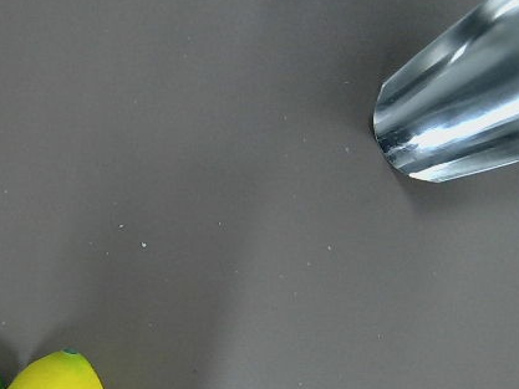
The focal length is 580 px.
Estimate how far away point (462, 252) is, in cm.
35.4
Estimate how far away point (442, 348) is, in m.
0.35
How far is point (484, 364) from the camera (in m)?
0.35
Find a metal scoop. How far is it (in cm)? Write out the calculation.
Location: (498, 92)
Opposite edges: (473, 11), (516, 160)
Apparent span = √((516 - 473)² + (160 - 11)²) = 155 px
Actual span ≈ 9.1 cm
Distance from the camera = focal length × actual span / apparent span = 580 × 9.1 / 155 = 34.1 cm
